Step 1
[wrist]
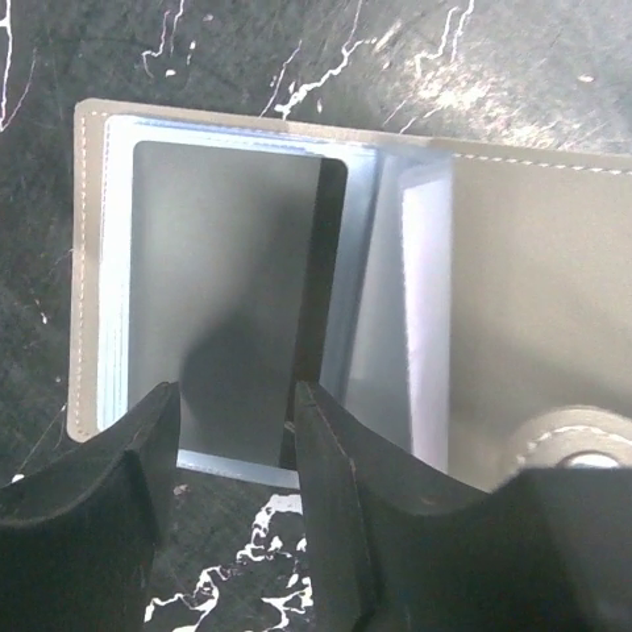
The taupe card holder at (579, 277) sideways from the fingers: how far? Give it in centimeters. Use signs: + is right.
+8.1

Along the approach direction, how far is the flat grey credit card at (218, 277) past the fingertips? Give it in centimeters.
2.5

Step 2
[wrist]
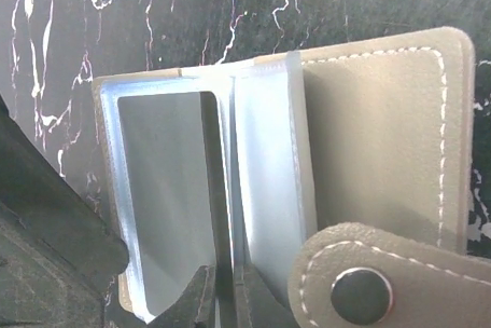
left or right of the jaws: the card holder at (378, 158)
right

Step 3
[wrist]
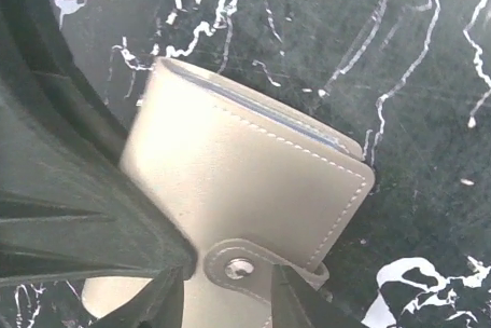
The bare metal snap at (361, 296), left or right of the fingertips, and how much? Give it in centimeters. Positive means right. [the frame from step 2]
+2.8

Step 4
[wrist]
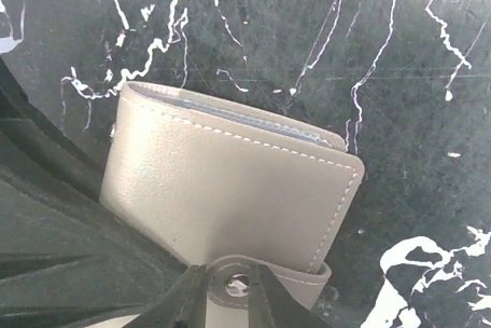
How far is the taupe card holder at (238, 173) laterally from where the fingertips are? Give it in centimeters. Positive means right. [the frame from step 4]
+0.4

